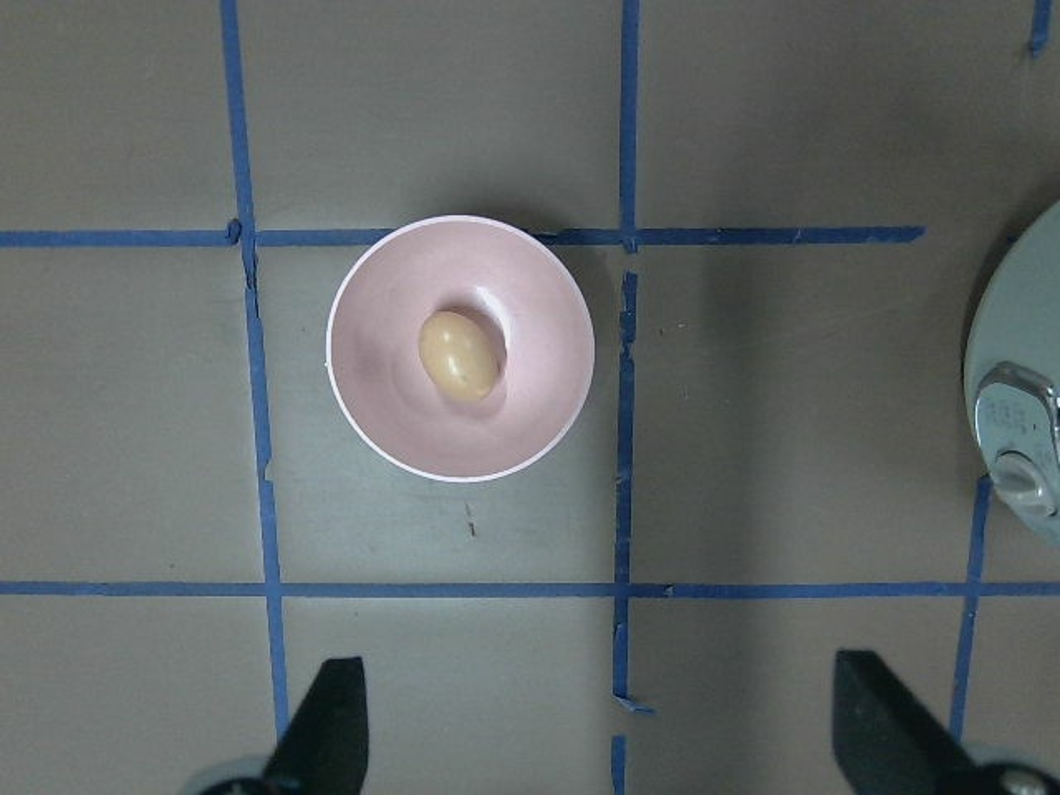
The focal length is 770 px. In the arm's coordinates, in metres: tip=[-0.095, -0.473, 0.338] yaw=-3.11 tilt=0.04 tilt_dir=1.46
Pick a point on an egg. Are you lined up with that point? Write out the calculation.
Egg: pixel (457, 356)
Going straight down, the gripper lands at: (562, 429)
Error right in the picture ≈ -0.061 m
Error up in the picture ≈ 0.039 m
Picture right, in the arm's axes = (cos(yaw), sin(yaw)) = (cos(-3.11), sin(-3.11)) = (-1.000, -0.032)
Picture up, in the arm's axes = (-sin(yaw), cos(yaw)) = (0.032, -1.000)
Move = error right × picture right + error up × picture up = -0.061 × (-1.000, -0.032) + 0.039 × (0.032, -1.000) = (0.062, -0.037) m
Goal = tip + move = (-0.095, -0.473) + (0.062, -0.037) = (-0.033, -0.510) m
Distance to move = √(0.062² + (-0.037)²) = 0.072 m
Lined up (within 0.02 m)? 0.072 ≥ 0.02, so no
